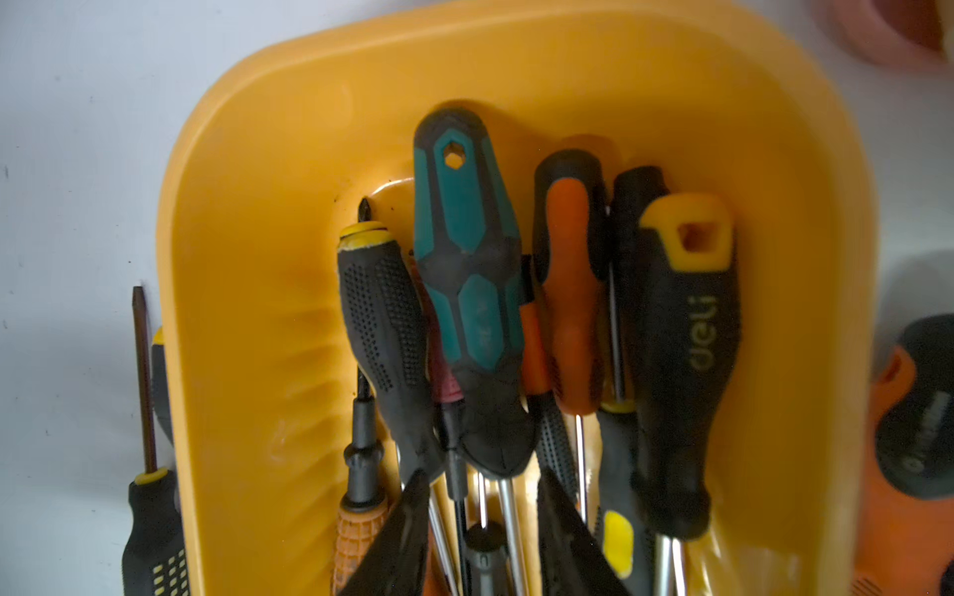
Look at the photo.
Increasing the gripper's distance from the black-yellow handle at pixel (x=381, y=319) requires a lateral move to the right.
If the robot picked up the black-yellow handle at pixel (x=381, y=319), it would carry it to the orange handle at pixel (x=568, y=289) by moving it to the right in the frame.
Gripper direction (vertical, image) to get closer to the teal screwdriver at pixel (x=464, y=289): up.
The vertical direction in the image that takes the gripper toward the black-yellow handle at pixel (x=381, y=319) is up.
